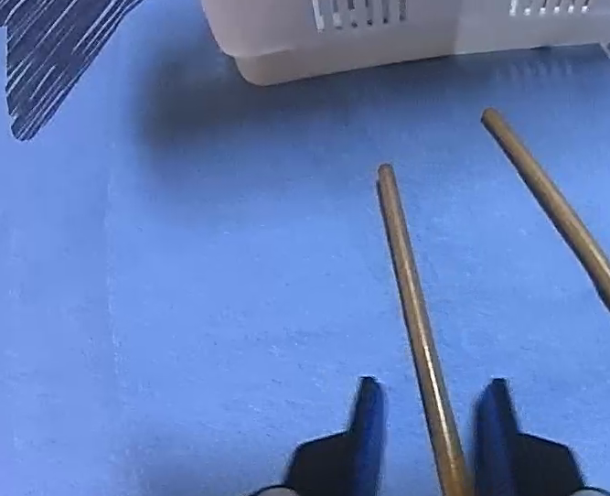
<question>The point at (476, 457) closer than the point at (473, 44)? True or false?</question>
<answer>True.</answer>
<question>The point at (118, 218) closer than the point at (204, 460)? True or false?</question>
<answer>False.</answer>
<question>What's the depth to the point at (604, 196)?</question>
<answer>5.3 inches.</answer>
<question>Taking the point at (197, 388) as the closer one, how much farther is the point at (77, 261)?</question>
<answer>0.9 inches.</answer>
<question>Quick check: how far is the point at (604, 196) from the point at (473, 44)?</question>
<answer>2.3 inches.</answer>
